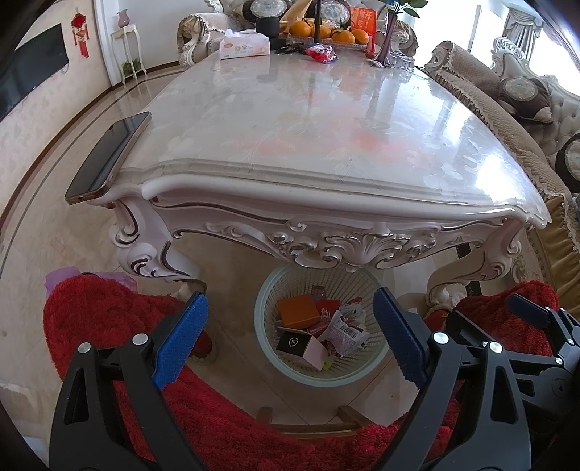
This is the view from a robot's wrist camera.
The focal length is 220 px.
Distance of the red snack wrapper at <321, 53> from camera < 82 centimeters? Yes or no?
yes
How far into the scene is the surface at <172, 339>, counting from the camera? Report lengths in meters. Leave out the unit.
0.070
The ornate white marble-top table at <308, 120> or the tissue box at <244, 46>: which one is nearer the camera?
ornate white marble-top table
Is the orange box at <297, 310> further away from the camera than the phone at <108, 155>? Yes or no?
yes
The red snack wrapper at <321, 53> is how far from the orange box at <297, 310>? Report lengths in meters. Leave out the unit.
0.595
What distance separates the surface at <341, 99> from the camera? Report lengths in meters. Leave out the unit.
0.275
